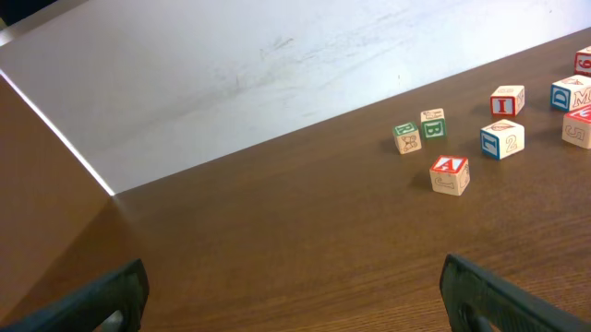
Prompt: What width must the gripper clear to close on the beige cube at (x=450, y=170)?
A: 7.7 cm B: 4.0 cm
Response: B

